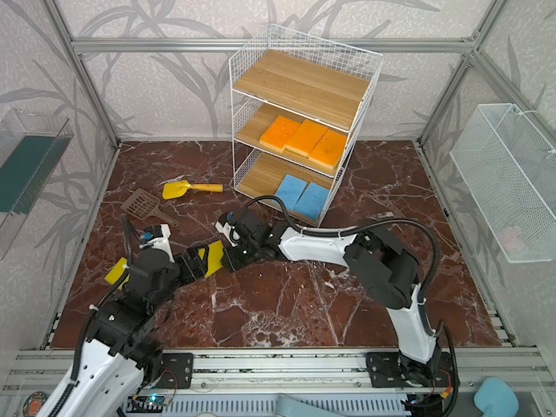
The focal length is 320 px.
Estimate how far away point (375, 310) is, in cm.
84.8
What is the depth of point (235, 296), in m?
0.866
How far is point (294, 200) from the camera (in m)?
1.037
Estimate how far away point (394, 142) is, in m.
1.243
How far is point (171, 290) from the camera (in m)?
0.648
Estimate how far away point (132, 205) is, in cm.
104.6
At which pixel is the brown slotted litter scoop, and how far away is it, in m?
(141, 203), 1.054 m
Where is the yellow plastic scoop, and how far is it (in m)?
(175, 188), 1.077 m
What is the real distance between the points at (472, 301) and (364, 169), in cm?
49.3
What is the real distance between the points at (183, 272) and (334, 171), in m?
0.425
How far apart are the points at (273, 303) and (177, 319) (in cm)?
25.1
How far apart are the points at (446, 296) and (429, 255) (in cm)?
11.7
